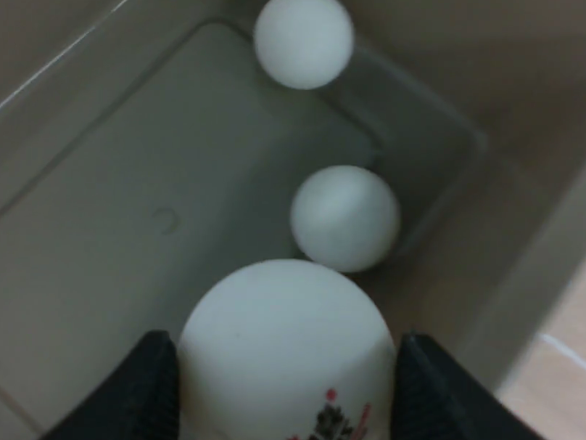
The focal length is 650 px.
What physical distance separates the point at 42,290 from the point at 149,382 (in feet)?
0.57

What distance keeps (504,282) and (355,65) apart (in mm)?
150

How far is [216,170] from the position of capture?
0.895 feet

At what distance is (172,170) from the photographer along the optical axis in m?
0.27

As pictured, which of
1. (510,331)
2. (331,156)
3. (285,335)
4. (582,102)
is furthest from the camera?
(331,156)

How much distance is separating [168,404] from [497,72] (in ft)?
0.69

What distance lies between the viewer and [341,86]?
29.1 cm

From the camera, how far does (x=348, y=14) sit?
29.1 centimetres

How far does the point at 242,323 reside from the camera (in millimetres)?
108

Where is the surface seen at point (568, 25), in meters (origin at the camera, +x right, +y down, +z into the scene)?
(0.094, -0.067, 0.228)

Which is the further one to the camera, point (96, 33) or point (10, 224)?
point (96, 33)

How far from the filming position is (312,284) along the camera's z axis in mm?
113

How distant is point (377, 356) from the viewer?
11.0cm

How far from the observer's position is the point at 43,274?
0.830ft

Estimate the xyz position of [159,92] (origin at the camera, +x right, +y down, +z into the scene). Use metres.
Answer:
(-0.058, -0.055, 0.283)

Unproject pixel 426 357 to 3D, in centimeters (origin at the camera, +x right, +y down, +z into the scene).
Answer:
(2.1, 2.2, 10.4)

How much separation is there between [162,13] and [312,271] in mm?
215

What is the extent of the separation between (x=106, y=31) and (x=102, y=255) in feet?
0.34

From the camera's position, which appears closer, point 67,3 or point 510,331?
point 510,331

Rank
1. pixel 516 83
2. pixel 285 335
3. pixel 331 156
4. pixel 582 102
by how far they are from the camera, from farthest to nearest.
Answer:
pixel 331 156 → pixel 516 83 → pixel 582 102 → pixel 285 335

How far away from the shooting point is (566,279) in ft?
0.58

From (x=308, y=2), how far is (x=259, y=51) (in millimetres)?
27
